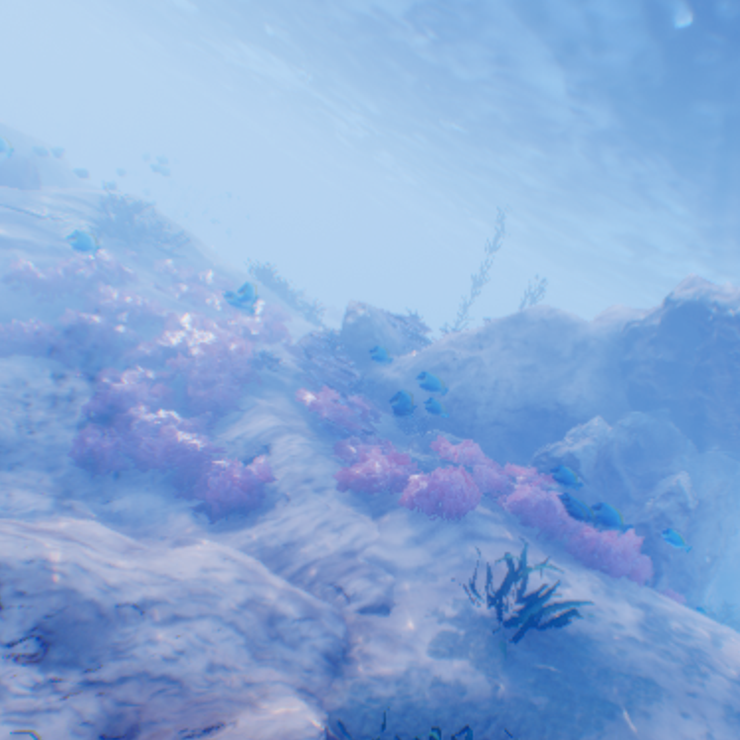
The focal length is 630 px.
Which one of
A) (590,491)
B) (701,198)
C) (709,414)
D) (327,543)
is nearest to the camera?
(327,543)

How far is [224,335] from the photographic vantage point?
56.1ft

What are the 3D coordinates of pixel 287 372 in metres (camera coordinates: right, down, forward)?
(-1.95, 0.20, 16.63)

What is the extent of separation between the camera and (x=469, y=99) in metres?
26.8

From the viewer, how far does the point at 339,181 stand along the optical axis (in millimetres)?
80347

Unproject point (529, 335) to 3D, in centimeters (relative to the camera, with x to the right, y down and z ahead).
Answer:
(422, -84, 1633)

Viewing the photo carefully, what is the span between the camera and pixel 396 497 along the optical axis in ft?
37.4

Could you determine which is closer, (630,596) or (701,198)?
(630,596)

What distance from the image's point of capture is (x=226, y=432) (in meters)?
13.6

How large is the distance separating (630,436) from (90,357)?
1325 cm

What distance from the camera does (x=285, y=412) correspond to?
1459 cm

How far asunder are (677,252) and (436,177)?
19995mm

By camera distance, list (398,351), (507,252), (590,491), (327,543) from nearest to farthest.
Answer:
(327,543)
(590,491)
(398,351)
(507,252)

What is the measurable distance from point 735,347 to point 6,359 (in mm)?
16077

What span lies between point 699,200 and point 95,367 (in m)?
20.5

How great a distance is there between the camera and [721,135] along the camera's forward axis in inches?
688

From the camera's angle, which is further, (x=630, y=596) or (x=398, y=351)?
(x=398, y=351)

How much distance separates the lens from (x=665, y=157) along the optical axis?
2092cm

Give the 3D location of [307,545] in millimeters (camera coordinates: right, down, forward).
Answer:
(-925, 2778, 9854)

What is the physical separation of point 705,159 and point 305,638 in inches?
754

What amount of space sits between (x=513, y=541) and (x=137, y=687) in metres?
6.37

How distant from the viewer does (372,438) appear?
13.8 metres

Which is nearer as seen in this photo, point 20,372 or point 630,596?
point 630,596
